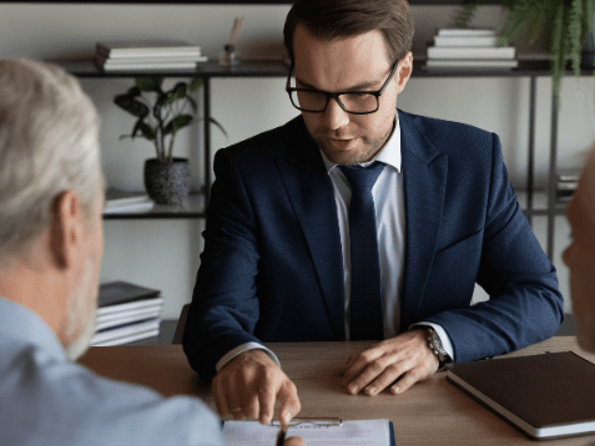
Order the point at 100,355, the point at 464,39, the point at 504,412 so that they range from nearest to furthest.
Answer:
the point at 504,412 → the point at 100,355 → the point at 464,39

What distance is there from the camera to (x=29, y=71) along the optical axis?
0.86 meters

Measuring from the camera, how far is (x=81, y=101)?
0.87 metres

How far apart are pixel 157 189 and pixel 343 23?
155 centimetres

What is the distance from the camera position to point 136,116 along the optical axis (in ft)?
10.3

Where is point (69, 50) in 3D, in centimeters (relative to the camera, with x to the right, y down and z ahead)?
(-82, -62, 322)

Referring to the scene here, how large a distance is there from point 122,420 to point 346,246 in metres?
1.11

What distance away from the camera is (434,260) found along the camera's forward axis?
184 cm

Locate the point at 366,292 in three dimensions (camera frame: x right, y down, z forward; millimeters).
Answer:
(140, 141, 1800)

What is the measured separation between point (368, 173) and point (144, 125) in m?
1.43

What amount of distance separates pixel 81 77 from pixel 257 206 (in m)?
1.52

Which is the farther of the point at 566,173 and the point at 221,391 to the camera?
the point at 566,173

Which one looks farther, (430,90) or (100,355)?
(430,90)

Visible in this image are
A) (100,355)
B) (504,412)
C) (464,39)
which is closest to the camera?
(504,412)

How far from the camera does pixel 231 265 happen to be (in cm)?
174

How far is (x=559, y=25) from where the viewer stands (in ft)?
8.79

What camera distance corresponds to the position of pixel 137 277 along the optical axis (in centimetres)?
341

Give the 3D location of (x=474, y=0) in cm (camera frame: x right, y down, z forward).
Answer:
(60, -76, 296)

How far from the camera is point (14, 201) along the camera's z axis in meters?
0.82

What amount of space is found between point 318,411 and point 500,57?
1891 millimetres

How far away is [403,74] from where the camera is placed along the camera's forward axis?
1.80 metres

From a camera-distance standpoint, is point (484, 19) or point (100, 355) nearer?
point (100, 355)

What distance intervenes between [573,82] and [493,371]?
2012mm
